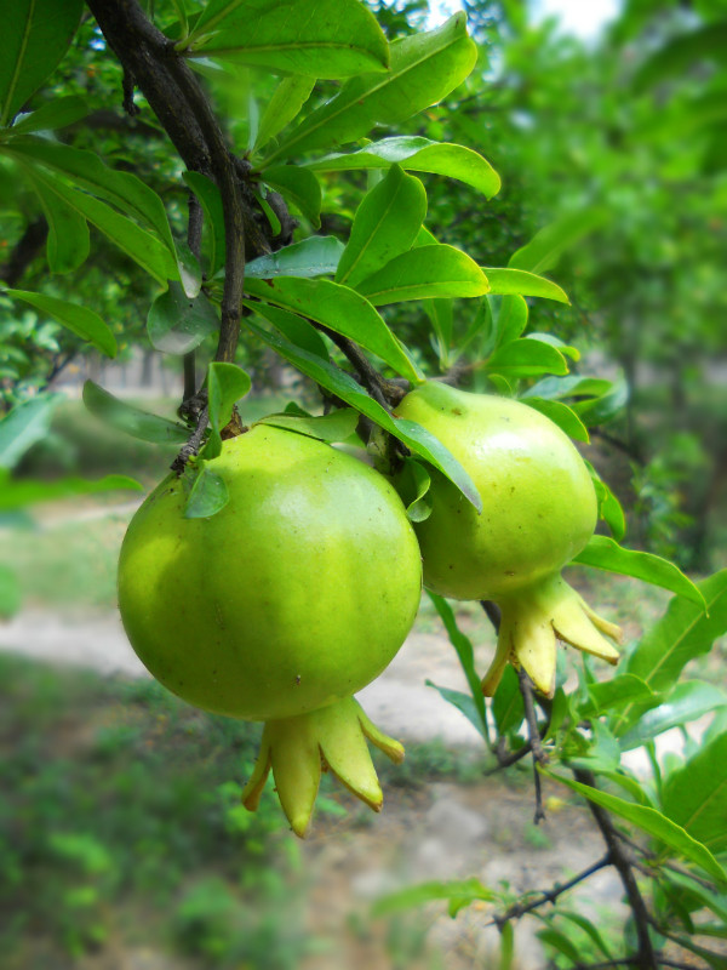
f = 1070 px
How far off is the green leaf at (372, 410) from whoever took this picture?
237 millimeters
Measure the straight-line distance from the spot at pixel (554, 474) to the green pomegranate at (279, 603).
89 millimeters
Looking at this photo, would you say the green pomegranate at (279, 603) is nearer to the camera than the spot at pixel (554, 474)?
yep
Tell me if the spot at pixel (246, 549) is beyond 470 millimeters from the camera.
nope
